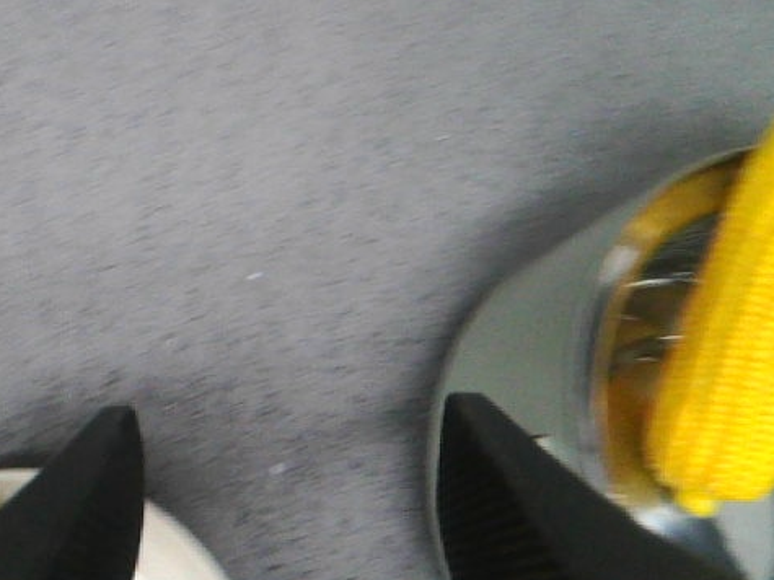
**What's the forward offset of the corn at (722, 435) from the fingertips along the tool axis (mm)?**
151 mm in the pointing direction.

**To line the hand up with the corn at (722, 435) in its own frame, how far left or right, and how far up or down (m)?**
Move the gripper 0.162 m right and 0.102 m down.

